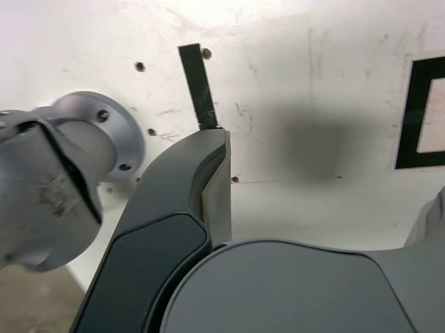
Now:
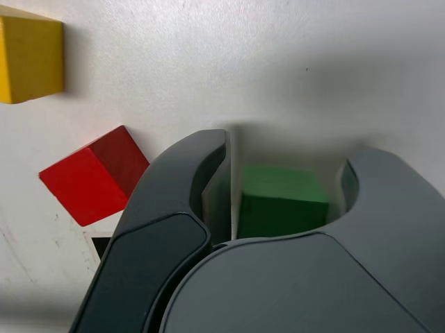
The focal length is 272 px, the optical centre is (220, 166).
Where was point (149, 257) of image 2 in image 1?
on the gripper
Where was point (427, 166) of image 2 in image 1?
out of view
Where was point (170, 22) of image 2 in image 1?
out of view
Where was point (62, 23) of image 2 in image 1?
out of view
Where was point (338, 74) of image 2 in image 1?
out of view
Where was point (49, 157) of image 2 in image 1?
out of view
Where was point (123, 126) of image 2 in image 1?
out of view
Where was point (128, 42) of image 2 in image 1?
out of view
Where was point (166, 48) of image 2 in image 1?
out of view
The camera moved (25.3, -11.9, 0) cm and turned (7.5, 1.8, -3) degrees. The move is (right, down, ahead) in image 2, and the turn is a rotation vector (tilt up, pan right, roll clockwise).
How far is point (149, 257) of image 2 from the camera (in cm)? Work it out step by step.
In image 1: it moves with the camera, so can't triangulate
Depth ≈ 6.6 cm
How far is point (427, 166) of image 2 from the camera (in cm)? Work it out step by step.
In image 1: out of view, so can't triangulate
Depth ≈ 16.5 cm
